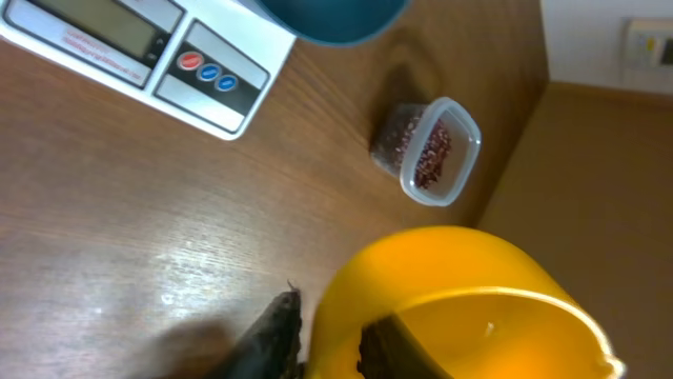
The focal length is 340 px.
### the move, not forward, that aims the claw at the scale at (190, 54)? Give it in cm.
Left 9.5 centimetres, up 5.4 centimetres.

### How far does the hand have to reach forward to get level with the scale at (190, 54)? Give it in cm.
16.6 centimetres.

